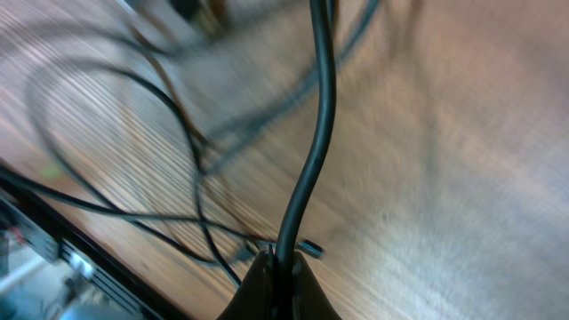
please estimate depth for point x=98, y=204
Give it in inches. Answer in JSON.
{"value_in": 12.7}
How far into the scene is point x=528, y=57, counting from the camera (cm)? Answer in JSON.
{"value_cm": 12.7}
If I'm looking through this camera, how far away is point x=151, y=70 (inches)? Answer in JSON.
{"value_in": 8.3}
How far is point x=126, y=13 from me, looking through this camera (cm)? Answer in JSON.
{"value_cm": 19.7}
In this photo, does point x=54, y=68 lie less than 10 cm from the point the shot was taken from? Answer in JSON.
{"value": false}
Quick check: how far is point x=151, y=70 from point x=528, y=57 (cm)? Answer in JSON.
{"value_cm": 22.2}
